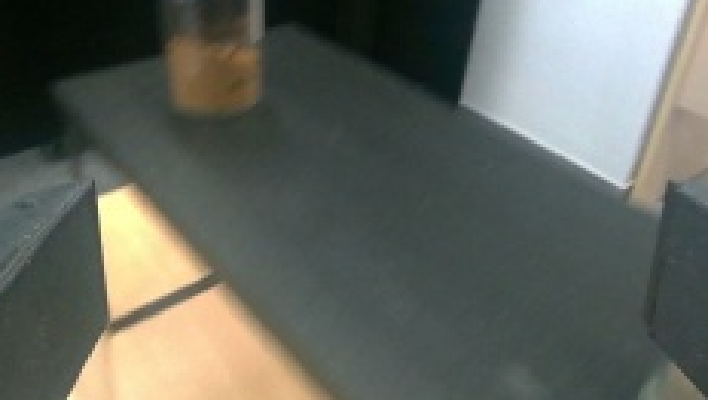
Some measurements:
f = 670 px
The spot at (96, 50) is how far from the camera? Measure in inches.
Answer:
Approximately 47.9 inches
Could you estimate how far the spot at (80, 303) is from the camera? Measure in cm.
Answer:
Approximately 8.9 centimeters
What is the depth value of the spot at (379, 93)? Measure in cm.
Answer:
Approximately 46.5 centimeters
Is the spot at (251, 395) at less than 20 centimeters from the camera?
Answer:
No
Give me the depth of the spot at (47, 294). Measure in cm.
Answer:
Approximately 7.9 centimeters
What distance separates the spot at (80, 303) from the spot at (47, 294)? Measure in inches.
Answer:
Approximately 0.4 inches
